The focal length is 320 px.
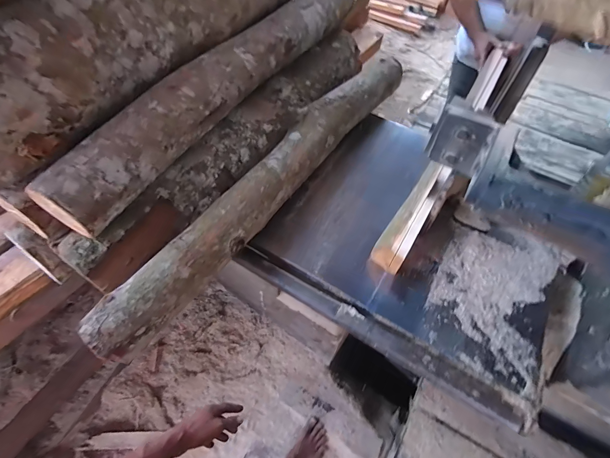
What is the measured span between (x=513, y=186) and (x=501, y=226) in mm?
538

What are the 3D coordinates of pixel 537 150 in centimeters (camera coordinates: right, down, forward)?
(162.4, -54.6, 225.2)

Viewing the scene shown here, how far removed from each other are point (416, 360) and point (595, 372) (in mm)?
360

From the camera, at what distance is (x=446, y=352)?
68.3 centimetres

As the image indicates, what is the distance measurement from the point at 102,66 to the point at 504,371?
99.8 centimetres

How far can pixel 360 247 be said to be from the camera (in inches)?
32.29

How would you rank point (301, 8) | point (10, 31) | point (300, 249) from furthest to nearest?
point (301, 8) > point (300, 249) > point (10, 31)

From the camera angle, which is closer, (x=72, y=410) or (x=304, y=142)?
(x=304, y=142)

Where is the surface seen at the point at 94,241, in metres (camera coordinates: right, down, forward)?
(-0.435, 0.026, 0.667)

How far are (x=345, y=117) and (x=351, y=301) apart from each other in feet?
1.72

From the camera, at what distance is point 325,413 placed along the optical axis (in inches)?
51.15

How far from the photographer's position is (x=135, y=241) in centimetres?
70.0

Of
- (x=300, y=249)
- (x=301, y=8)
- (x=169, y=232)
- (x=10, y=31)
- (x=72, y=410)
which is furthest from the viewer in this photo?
(x=72, y=410)

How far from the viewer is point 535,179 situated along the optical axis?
405 millimetres

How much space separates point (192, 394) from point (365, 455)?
2.327 feet

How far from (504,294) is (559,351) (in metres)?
0.22

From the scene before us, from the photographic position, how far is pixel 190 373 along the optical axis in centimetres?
133.3

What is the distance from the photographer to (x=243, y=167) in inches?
34.19

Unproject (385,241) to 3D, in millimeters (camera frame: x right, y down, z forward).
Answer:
(192, 30, 775)

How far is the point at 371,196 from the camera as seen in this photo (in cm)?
90.9

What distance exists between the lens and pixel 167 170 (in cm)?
76.7

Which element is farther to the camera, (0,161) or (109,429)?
(109,429)

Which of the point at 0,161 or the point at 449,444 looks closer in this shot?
the point at 0,161
